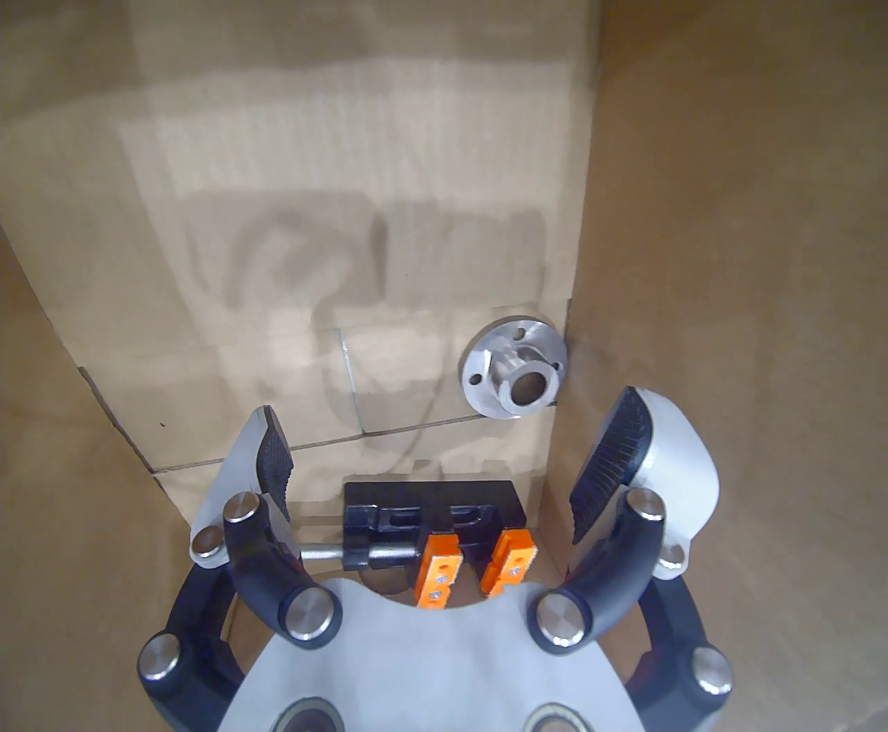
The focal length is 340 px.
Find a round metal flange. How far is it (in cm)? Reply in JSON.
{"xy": [513, 369], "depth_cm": 16.1}
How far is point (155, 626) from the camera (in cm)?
14.9
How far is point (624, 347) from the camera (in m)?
0.130
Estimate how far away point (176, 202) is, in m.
0.112
